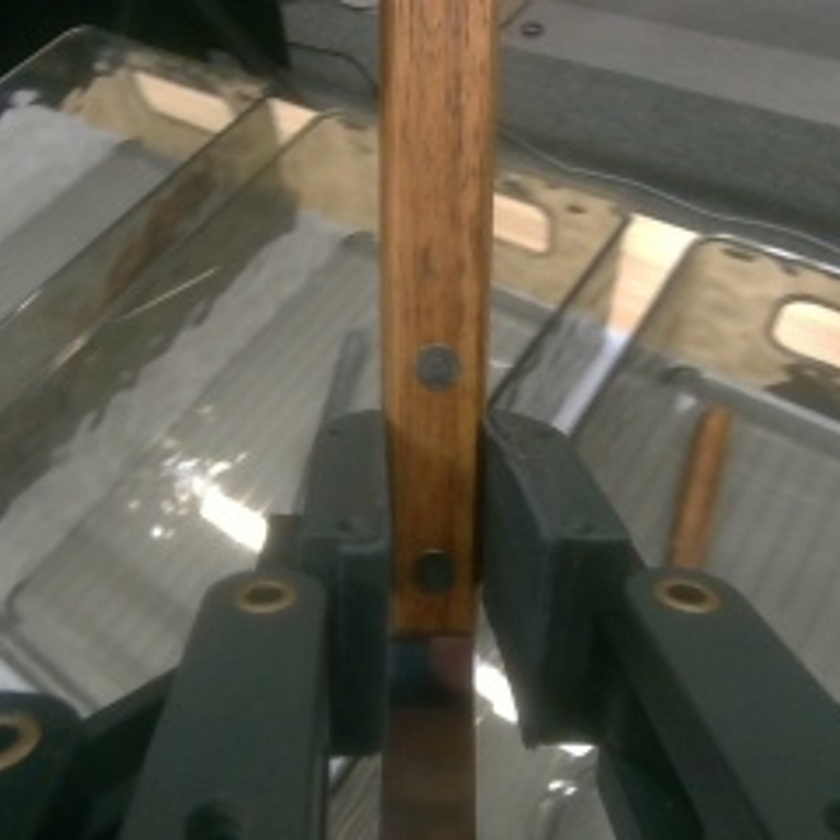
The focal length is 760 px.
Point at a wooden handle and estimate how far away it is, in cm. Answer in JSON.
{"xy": [435, 299], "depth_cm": 8.3}
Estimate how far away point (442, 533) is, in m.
0.088
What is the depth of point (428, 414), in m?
0.084
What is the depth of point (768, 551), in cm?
28.7
